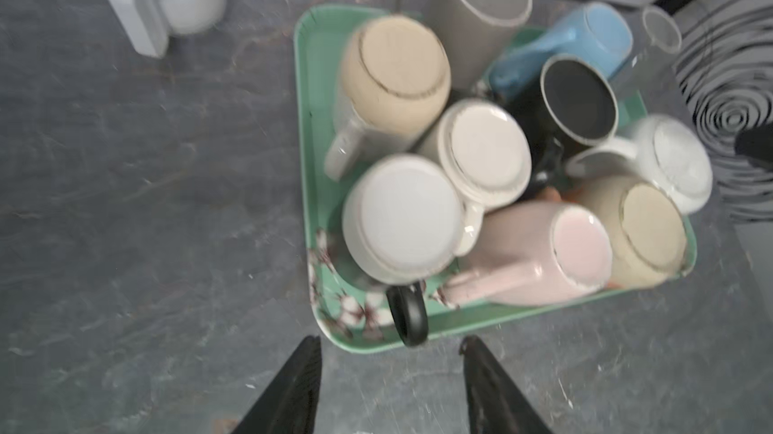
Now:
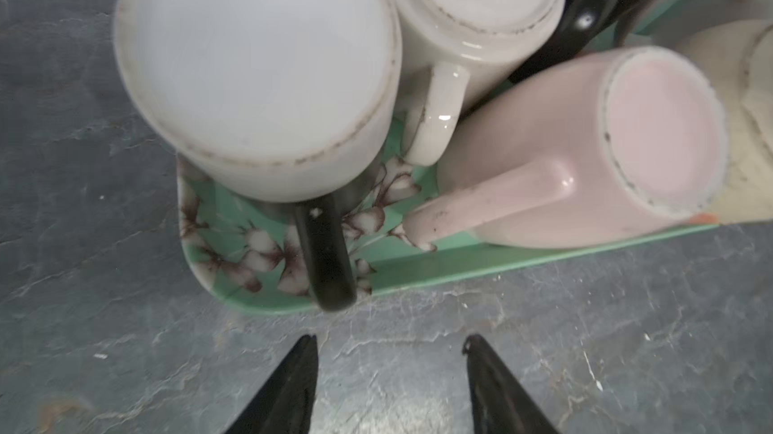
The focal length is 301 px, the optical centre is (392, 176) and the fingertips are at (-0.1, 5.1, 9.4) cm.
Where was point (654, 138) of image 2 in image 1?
[577, 251]
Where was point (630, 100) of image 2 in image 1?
[564, 233]
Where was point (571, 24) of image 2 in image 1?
[536, 178]
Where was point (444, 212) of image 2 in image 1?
[472, 285]
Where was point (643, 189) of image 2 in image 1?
[573, 277]
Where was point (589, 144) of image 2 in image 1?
[547, 255]
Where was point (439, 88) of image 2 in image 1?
[470, 216]
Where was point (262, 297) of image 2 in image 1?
[355, 342]
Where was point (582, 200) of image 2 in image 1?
[547, 281]
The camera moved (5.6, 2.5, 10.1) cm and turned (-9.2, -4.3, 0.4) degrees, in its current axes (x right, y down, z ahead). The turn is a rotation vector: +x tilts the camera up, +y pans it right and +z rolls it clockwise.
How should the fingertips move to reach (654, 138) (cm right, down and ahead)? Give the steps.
In image 1: (577, 251)
Lens distortion: small, but non-square pixels can throw off triangulation
Depth by eye: about 9.5 cm
Right of the camera = (x - centre x) * depth / focal length = (654 - 392) * 9.5 / 301 = 8.3 cm
Down from the camera = (y - centre y) * depth / focal length = (138 - 176) * 9.5 / 301 = -1.2 cm
Offset = (right, down, depth) - fingertips = (8.3, -1.2, 9.5) - (-0.1, 5.1, 9.4) = (8.4, -6.3, 0.1) cm
Between the fingers? no
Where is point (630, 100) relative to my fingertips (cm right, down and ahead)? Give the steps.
In image 1: (564, 233)
Lens distortion: small, but non-square pixels can throw off triangulation
Depth by eye: about 9.5 cm
Right of the camera: about 7.5 cm
Down from the camera: about -2.2 cm
Offset = (right, down, depth) - fingertips = (7.5, -2.2, 9.5) - (-0.1, 5.1, 9.4) = (7.6, -7.3, 0.1) cm
Between the fingers? no
